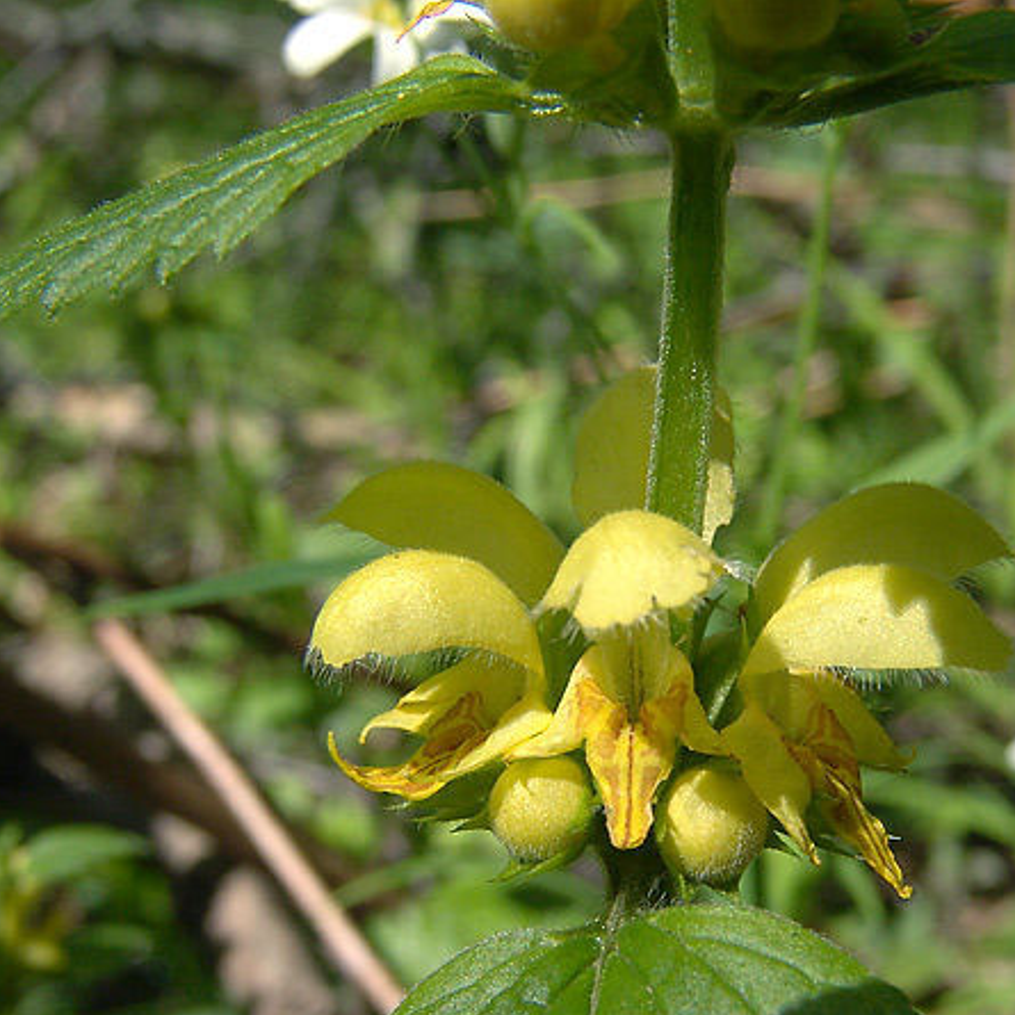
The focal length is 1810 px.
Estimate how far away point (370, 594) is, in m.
0.120
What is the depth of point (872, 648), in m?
0.118
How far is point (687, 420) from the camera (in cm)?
11.7
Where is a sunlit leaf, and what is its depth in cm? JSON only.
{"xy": [195, 206], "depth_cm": 10.6}
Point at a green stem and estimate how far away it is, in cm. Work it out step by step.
Location: (689, 325)
Edges: (676, 516), (703, 133)
Size in pixels = √((703 − 676)² + (516 − 133)²) = 384 px
Physical size ≈ 2.4 cm
Distance = focal length × physical size ÷ size in pixels = 1810 × 2.4 ÷ 384 = 11.3 cm
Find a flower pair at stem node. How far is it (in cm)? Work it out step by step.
Location: (653, 658)
Edges: (311, 644), (1002, 664)
Size in pixels = √((1002 − 311)² + (664 − 644)²) = 691 px
Physical size ≈ 4.6 cm
Distance = focal length × physical size ÷ size in pixels = 1810 × 4.6 ÷ 691 = 12.0 cm
